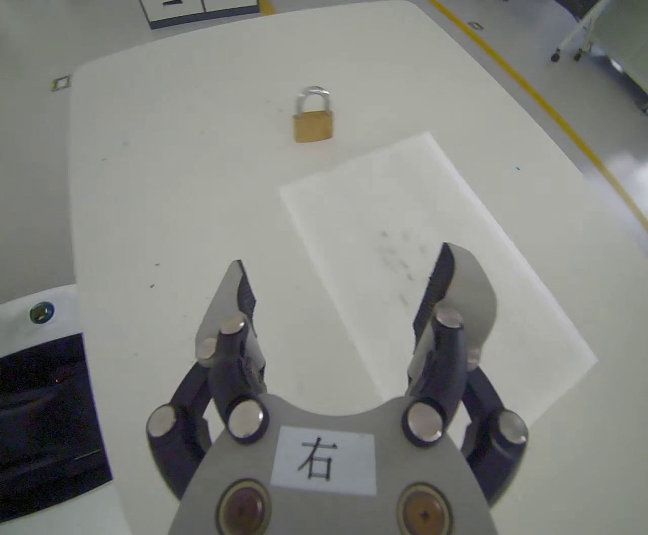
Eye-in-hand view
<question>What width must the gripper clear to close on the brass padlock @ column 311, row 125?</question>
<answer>Maybe 41 mm.</answer>
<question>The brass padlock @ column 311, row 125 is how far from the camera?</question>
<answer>The brass padlock @ column 311, row 125 sits about 267 mm away.</answer>
